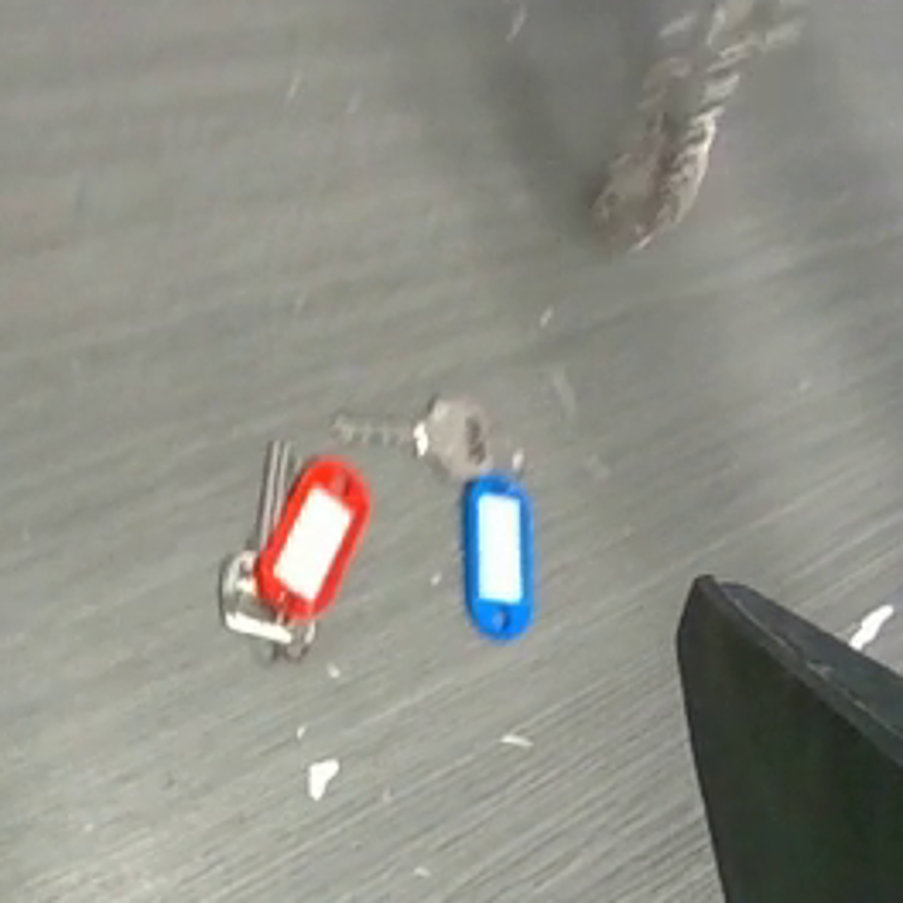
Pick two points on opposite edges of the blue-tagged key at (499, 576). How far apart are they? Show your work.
Physical size ≈ 4.7 cm
Edge pixels: (499, 477), (499, 637)
Apparent size = 637 - 477 = 160 px
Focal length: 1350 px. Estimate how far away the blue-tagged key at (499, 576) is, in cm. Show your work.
Depth = focal length × physical size / apparent size = 1350 × 4.7 / 160 = 39.7 cm
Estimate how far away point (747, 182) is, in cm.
51.6
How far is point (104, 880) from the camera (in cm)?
30.3
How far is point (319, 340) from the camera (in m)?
0.382
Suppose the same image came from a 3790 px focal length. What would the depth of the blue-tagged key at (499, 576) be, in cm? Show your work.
Depth = focal length × physical size / apparent size = 3790 × 4.7 / 160 = 111.3 cm
